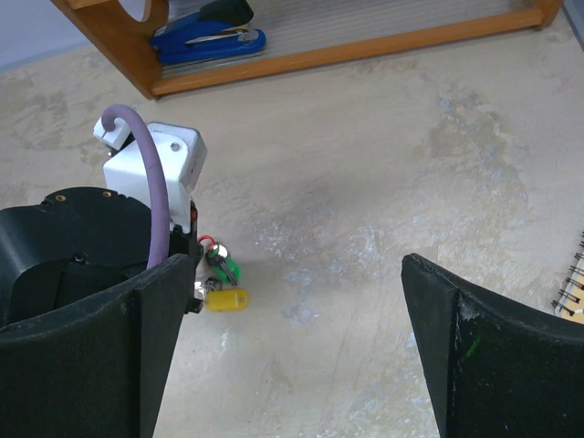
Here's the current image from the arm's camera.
<question>Estimate depth: the spot at [557, 140]. Answer in centimetres.</question>
<answer>About 36.1 cm.</answer>
<question>is the spot at [179, 58] further away than 33 cm from cam
Return a boolean.</question>
<answer>True</answer>
<question>For this image, is the spot at [346, 359] less than 85 cm away from the camera? Return a boolean.</question>
<answer>True</answer>
<question>Which one is farther, camera-wise: the spot at [216, 68] or the spot at [89, 220]?</question>
<answer>The spot at [216, 68].</answer>
